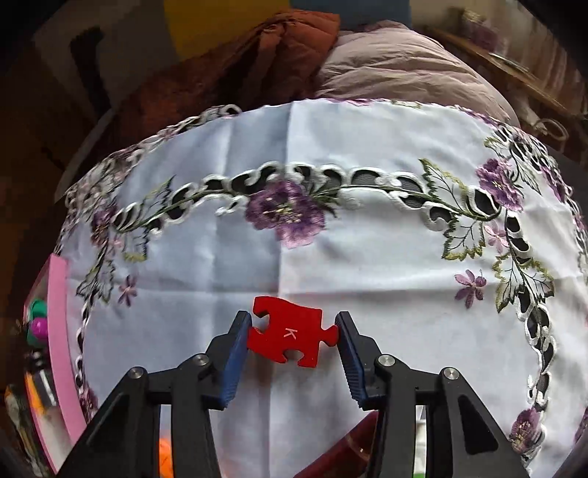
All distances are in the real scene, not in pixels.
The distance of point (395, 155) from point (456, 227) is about eight centimetres.
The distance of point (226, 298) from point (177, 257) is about six centimetres.
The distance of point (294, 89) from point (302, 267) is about thirty-six centimetres.
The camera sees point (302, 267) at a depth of fourteen centimetres.
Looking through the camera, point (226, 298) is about fourteen centimetres away.
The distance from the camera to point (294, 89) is thirty-two centimetres.
